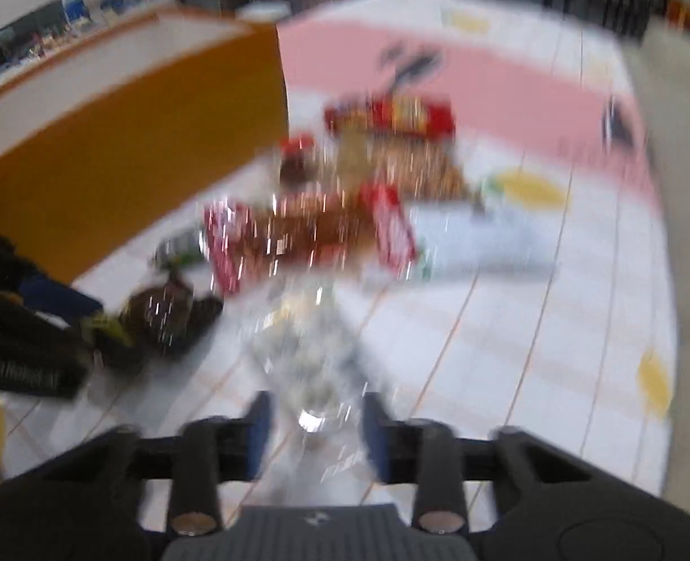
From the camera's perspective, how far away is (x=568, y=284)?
0.26 m

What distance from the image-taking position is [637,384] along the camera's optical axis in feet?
0.68

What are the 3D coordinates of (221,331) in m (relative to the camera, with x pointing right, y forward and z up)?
(-0.072, 0.238, -0.029)

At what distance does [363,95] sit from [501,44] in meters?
0.34

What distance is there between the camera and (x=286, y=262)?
260mm

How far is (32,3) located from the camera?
1.07m

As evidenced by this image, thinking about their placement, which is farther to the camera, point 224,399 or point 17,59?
point 17,59

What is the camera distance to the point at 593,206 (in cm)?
31.2

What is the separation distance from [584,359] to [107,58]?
20.06 inches

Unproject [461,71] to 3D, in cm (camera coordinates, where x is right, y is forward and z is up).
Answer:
(15.3, 48.3, 27.0)

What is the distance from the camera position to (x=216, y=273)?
251 millimetres

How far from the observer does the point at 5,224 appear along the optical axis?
0.648ft

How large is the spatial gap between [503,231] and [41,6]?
193.9 centimetres

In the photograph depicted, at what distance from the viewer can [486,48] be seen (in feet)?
1.83

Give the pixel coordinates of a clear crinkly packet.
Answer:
(308, 349)

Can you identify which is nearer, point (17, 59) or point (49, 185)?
point (49, 185)

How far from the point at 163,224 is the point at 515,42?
0.64 m

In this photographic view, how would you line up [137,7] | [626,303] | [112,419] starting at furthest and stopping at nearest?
[137,7]
[626,303]
[112,419]
